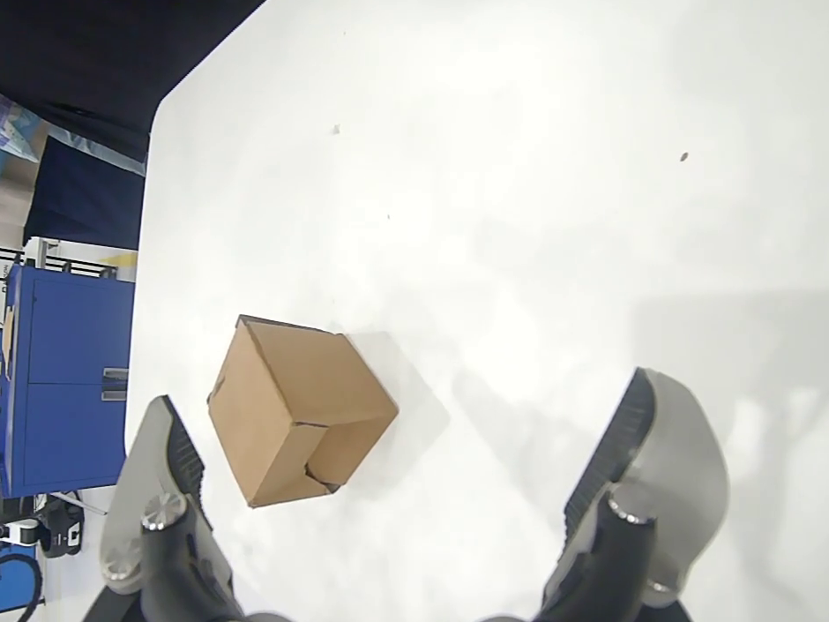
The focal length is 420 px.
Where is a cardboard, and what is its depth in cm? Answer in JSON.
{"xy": [296, 408], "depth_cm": 22.6}
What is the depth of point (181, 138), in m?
0.58
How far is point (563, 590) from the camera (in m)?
0.07
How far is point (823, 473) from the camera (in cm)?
14.1
